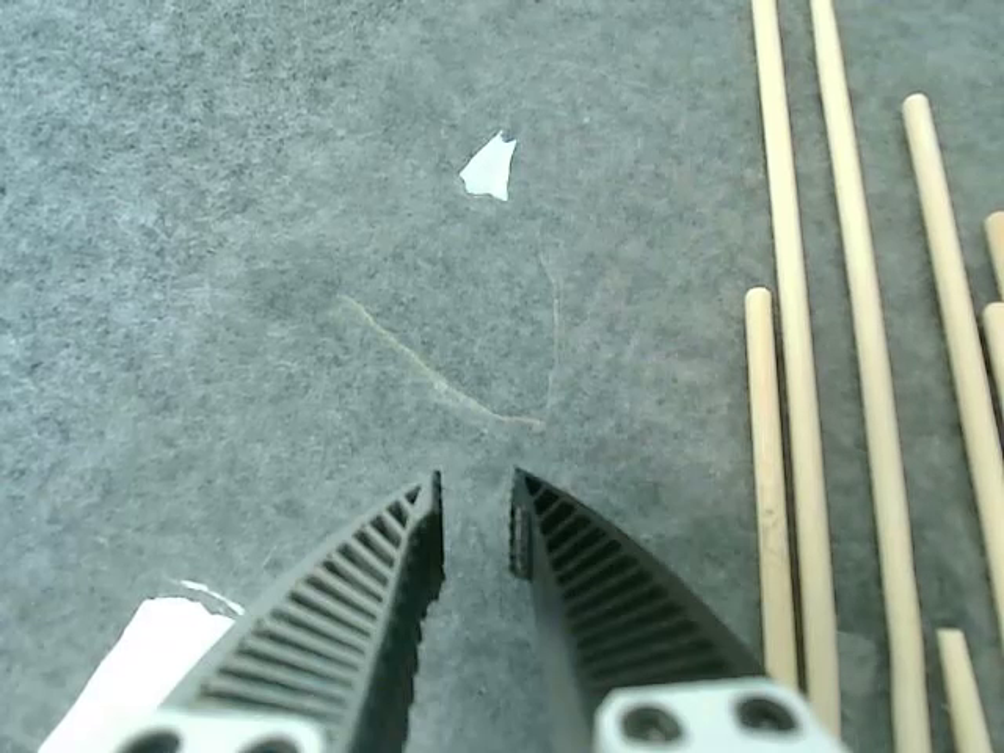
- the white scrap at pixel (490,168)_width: 11 millimeters
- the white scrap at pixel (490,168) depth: 178 millimeters
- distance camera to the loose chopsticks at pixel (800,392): 155 millimeters
